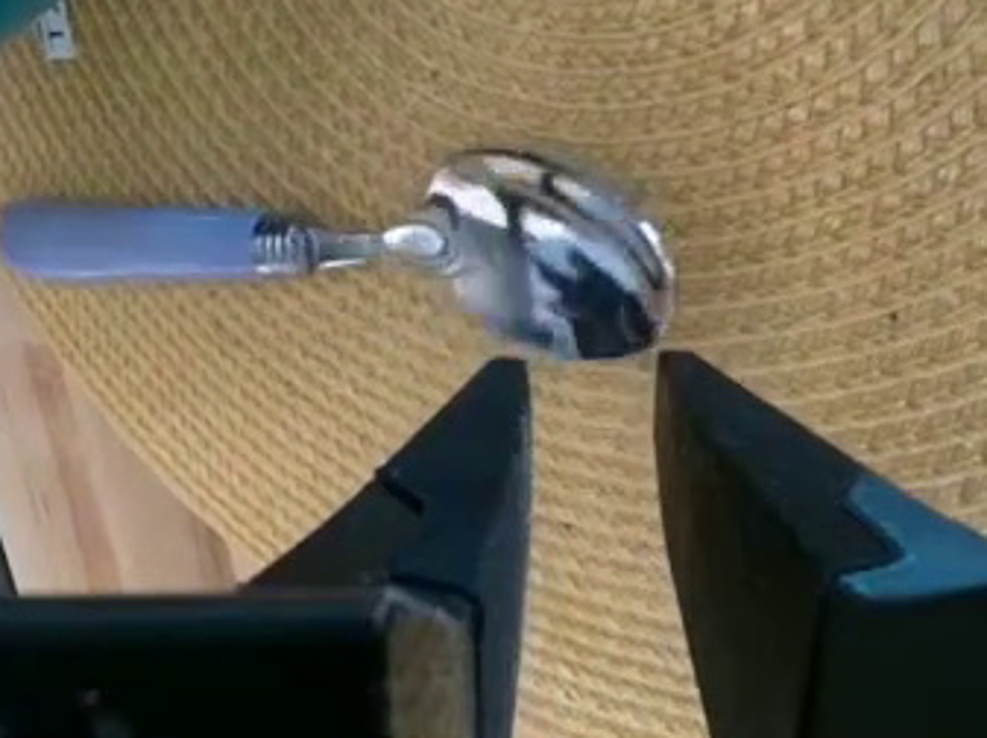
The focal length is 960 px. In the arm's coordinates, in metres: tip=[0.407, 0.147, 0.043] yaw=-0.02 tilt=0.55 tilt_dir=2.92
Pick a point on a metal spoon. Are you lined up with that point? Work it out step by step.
Metal spoon: at (546, 250)
Spot straight below the gripper: (716, 299)
Error right in the picture ≈ -0.024 m
Error up in the picture ≈ 0.007 m
Picture right, in the arm's axes = (cos(yaw), sin(yaw)) = (cos(-0.02), sin(-0.02)) = (1.000, -0.020)
Picture up, in the arm's axes = (-sin(yaw), cos(yaw)) = (0.020, 1.000)
Move = error right × picture right + error up × picture up = -0.024 × (1.000, -0.020) + 0.007 × (0.020, 1.000) = (-0.024, 0.007) m
Target = tip + move = (0.407, 0.147) + (-0.024, 0.007) = (0.383, 0.154) m
Length of the move = √((-0.024)² + 0.007²) = 0.025 m
Lined up (within 0.02 m)? 0.025 ≥ 0.02, so no
